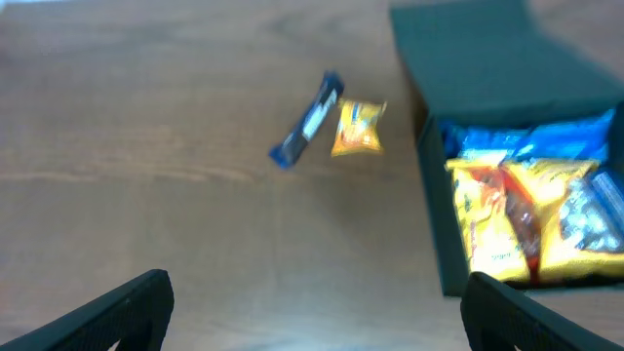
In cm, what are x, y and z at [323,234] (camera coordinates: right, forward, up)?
(1.0, 37.4, -6.9)

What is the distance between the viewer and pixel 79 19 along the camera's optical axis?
1.779 feet

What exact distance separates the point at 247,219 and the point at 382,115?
221 millimetres

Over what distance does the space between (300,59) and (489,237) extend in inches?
13.36

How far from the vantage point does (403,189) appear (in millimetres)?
383

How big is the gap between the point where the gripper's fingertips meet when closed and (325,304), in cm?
27.5

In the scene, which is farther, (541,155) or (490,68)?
(490,68)

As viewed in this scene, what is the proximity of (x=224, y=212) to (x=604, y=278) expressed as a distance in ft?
1.316

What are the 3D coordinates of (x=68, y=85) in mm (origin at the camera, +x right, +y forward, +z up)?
(-388, 495, 143)

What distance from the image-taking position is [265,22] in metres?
0.496

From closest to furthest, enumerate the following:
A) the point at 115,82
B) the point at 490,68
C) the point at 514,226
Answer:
the point at 514,226
the point at 490,68
the point at 115,82

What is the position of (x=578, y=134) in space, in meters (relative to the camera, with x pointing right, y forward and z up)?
(0.268, 0.318, 0.043)

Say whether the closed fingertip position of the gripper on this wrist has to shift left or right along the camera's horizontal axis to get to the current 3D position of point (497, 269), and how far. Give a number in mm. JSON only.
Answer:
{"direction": "right", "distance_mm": 165}

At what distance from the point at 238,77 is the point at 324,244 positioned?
0.273 meters

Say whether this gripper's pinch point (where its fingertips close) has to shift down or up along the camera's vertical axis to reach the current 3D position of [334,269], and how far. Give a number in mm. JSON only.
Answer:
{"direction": "down", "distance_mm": 72}

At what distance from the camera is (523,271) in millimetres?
288

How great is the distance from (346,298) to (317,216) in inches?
3.85

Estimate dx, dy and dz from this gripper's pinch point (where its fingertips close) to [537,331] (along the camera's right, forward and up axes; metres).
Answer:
(0.047, -0.031, 0.002)

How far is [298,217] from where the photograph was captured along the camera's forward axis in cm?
38.4

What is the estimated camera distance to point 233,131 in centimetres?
43.4

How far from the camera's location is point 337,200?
0.386 m

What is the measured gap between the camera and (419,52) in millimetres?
430

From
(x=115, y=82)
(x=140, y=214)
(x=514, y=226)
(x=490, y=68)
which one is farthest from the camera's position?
(x=115, y=82)

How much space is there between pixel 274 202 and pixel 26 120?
41.6 centimetres

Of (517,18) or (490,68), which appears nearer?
(490,68)

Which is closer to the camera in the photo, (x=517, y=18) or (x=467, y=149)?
(x=467, y=149)

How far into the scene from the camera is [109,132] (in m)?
0.456
